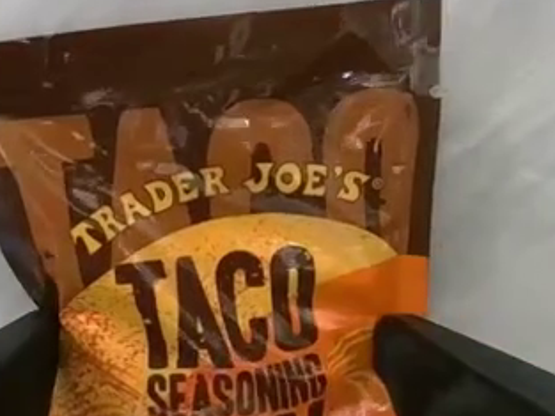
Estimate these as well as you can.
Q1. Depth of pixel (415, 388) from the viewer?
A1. 97 millimeters

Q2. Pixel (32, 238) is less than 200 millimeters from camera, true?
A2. yes

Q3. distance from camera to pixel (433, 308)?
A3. 104 millimeters

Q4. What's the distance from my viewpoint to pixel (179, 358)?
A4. 92 millimeters

